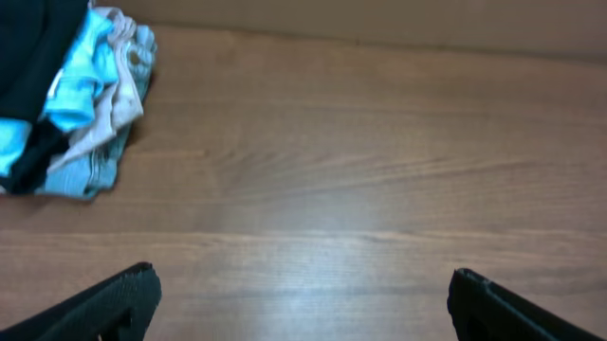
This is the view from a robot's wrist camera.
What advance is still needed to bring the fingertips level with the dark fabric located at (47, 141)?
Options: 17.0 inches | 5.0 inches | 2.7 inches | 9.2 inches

9.2 inches

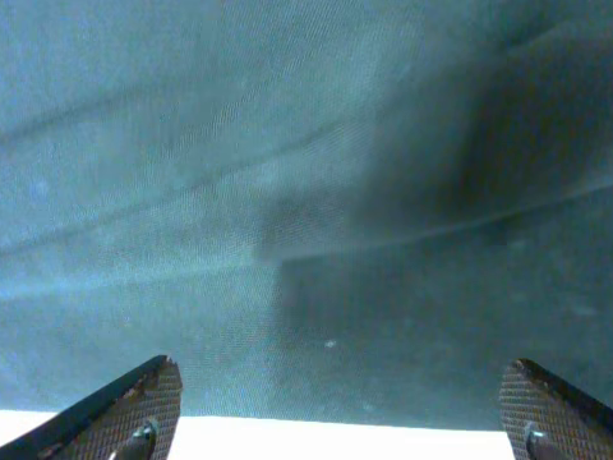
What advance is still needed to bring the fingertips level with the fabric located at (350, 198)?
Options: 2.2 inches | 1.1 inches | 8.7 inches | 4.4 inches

2.2 inches

